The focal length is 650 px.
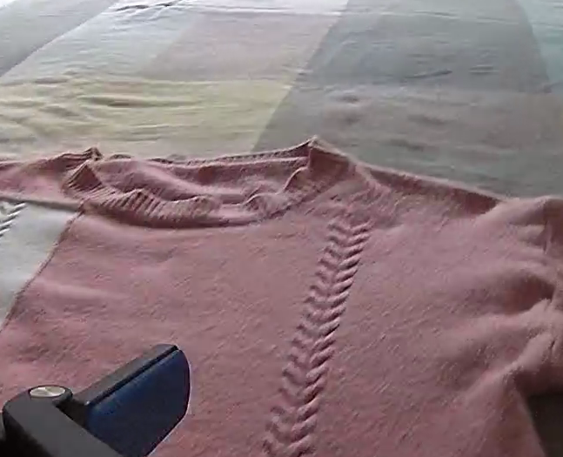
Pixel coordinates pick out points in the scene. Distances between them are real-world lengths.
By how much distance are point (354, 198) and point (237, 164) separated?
0.316 feet

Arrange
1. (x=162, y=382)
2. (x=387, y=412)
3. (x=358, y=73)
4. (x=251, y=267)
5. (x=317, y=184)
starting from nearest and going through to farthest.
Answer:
1. (x=162, y=382)
2. (x=387, y=412)
3. (x=251, y=267)
4. (x=317, y=184)
5. (x=358, y=73)

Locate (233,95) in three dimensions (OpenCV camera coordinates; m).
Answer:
(-0.045, -0.118, 0.574)

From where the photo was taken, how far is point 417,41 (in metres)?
0.673

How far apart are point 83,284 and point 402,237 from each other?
18.9 cm

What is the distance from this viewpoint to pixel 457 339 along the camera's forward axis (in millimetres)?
296

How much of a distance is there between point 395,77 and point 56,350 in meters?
0.404

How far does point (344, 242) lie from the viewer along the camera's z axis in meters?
0.377

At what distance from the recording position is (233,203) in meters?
0.427

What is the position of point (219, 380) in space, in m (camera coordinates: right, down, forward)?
(-0.030, 0.069, 0.292)

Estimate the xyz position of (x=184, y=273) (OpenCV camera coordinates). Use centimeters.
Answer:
(-5.5, 2.5, 36.4)

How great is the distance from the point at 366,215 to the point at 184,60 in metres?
0.355

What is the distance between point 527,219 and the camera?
1.202 ft

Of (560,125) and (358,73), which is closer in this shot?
(560,125)

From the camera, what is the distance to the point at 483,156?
45.9 centimetres

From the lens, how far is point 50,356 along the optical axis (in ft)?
1.037

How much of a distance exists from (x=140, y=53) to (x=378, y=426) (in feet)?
1.763

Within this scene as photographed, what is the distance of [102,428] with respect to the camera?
10.0cm

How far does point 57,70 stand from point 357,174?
0.400 meters

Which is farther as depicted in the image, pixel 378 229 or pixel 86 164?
pixel 86 164

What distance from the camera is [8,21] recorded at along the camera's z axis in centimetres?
87.4

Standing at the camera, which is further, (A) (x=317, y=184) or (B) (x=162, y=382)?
(A) (x=317, y=184)

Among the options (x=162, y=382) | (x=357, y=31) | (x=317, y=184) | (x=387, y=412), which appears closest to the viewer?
(x=162, y=382)
